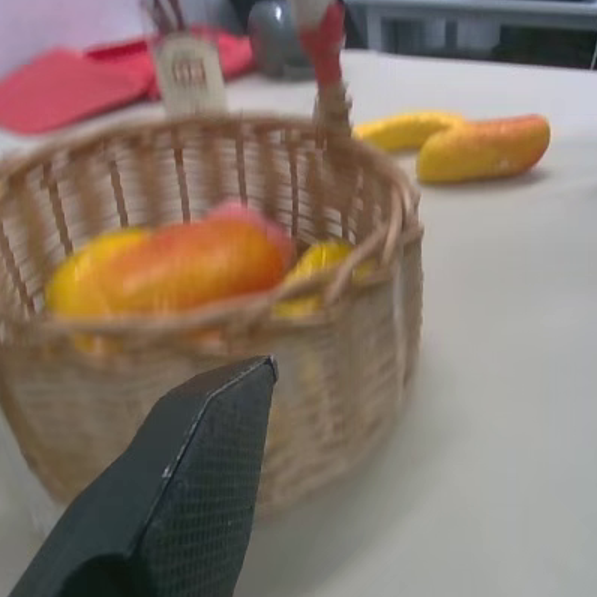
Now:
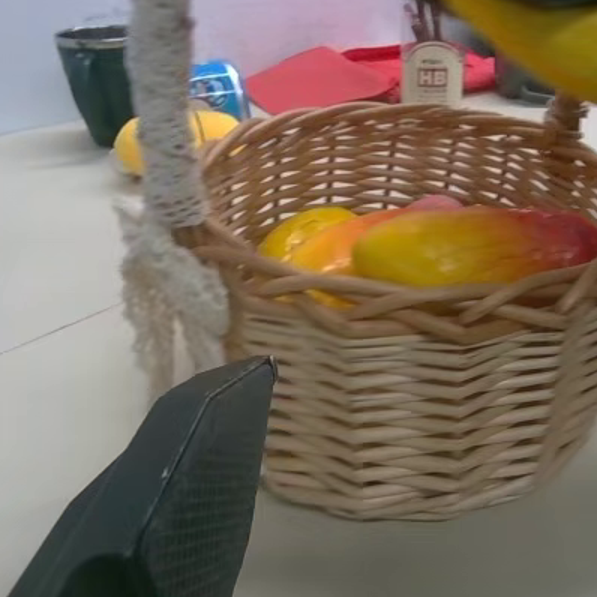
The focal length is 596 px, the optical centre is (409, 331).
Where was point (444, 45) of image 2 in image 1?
[193, 34]
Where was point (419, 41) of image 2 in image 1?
[164, 31]
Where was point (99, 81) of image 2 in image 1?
out of view
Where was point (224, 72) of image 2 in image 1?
out of view
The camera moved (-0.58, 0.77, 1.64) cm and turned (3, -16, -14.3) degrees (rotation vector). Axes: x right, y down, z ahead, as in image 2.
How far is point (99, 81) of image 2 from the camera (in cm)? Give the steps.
In image 1: out of view, so can't triangulate
Depth ≈ 52.7 cm
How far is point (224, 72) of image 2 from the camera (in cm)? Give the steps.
In image 1: out of view, so can't triangulate
Depth ≈ 51.2 cm
